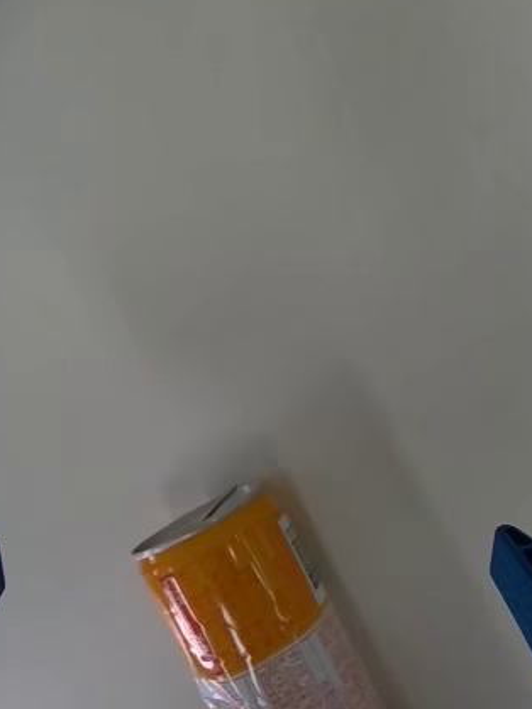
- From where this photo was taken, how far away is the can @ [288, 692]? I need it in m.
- 0.197 meters.
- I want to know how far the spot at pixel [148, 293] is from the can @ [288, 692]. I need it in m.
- 0.146 meters.
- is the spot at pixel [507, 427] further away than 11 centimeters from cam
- Yes.
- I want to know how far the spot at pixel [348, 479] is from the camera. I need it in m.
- 0.232 meters.
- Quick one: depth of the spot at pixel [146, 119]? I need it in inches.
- 9.6 inches.
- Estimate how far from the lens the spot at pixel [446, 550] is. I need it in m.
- 0.222 meters.
